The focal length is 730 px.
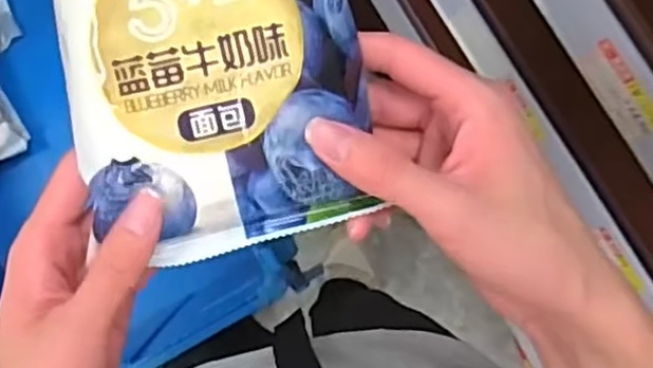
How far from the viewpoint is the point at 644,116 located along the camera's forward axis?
0.47 meters

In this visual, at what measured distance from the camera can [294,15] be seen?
28.5cm

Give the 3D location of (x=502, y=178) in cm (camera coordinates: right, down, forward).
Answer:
(6.9, -0.3, 30.6)

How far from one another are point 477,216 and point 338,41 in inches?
3.48

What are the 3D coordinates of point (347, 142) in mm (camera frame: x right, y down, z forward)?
(7, -17, 301)

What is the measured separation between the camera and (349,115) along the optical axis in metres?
0.31

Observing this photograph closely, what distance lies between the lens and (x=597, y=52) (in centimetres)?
47.7

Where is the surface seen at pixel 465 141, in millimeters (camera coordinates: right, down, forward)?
(56, -18, 311)

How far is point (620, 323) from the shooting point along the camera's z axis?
1.026 feet

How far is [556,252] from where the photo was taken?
0.30m

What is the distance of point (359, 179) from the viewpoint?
0.30m

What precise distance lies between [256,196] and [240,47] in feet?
0.20

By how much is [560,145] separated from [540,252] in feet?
1.32

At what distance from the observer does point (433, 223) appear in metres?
0.30

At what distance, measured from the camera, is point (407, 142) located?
1.130 ft
